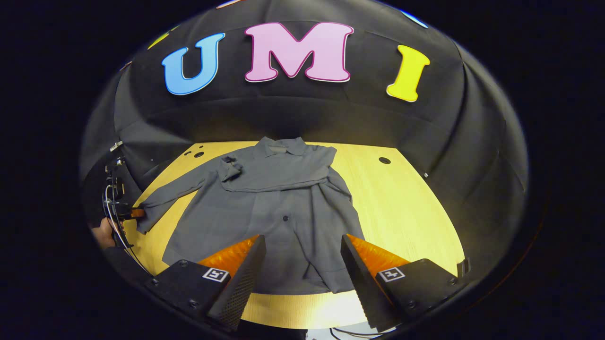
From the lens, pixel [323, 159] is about 52.6 cm away.
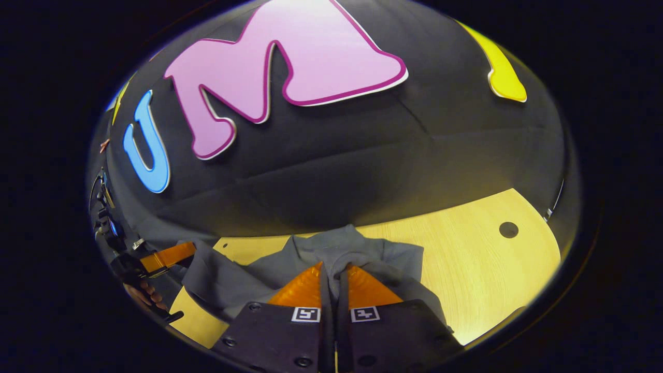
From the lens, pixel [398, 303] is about 6.1 cm away.
